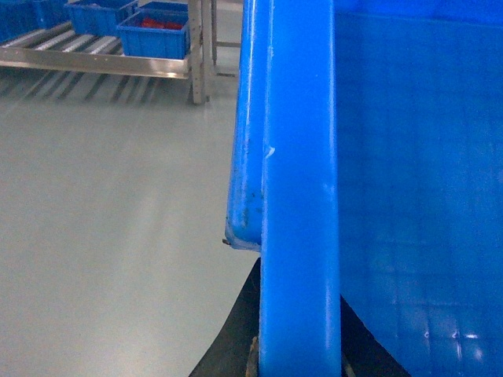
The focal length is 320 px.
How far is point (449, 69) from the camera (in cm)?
26.5
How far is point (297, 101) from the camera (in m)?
0.071
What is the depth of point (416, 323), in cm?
21.9
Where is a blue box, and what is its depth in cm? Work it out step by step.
Position in the image: (153, 38)
Endpoints: (118, 30), (189, 36)
Size in the image = √((189 − 118)² + (36 − 30)²) = 71 px
Real size ≈ 35.5 cm
Distance from the camera = focal length × real size ÷ size in the image = 320 × 35.5 ÷ 71 = 160.0 cm
